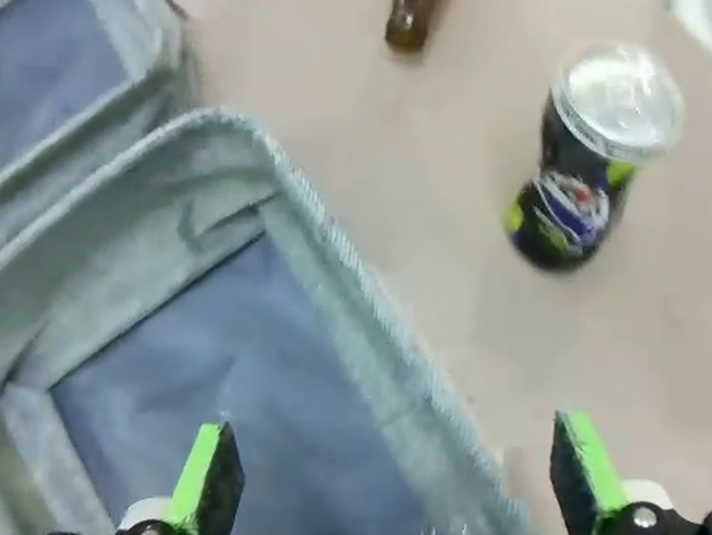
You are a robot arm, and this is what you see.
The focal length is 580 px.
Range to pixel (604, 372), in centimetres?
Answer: 29.9 centimetres
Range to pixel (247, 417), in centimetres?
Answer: 29.9 centimetres
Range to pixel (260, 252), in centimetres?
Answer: 32.3 centimetres
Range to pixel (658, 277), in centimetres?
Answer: 31.4 centimetres
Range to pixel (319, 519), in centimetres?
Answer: 28.2 centimetres
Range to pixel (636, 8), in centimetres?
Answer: 37.9 centimetres
